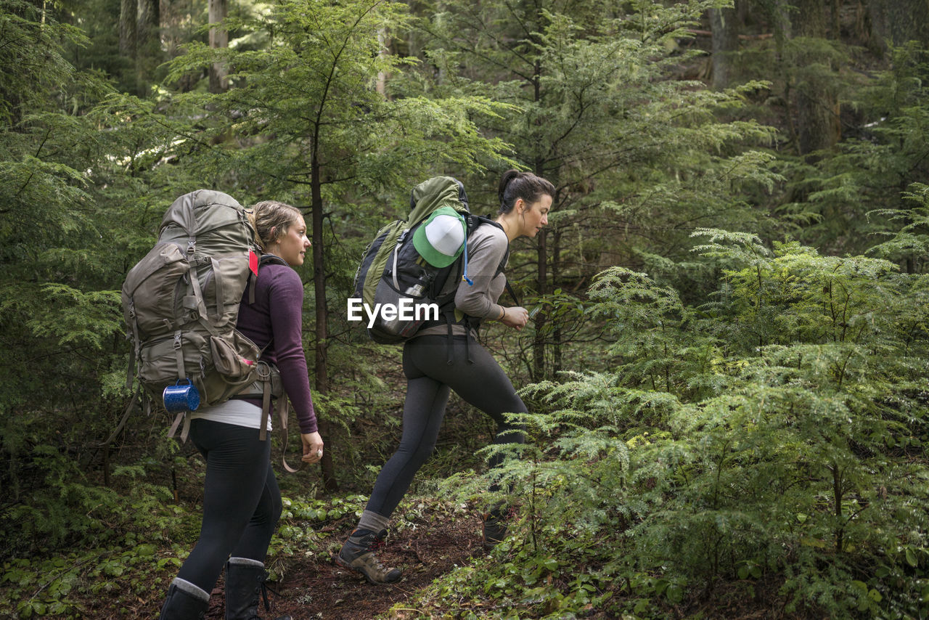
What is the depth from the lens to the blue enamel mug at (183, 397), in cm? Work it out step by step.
Opposite edges: (162, 395), (200, 395)
Physical size across the line of sight ≈ 15.7 cm
Size in the image = 200 - 162 = 38 px
Focal length ≈ 640 px
Distance from the camera = focal length · physical size / size in the image = 640 · 15.7 / 38 = 264.4 cm
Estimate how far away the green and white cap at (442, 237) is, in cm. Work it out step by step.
Opposite edges: (422, 257), (463, 217)
Physical size across the line of sight ≈ 32.9 cm
Size in the image = √((463 - 422)² + (257 - 217)²) = 57 px
Distance from the camera = focal length · physical size / size in the image = 640 · 32.9 / 57 = 369.4 cm
